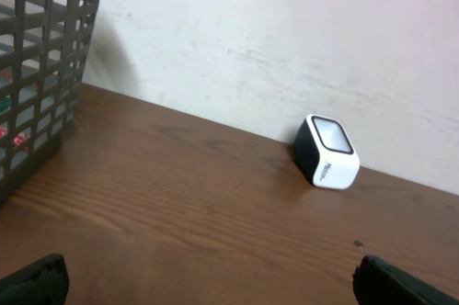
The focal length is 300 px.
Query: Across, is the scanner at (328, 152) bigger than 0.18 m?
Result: No.
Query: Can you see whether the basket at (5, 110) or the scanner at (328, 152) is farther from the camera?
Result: The scanner.
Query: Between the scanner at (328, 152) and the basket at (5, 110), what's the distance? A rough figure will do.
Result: 45 cm.
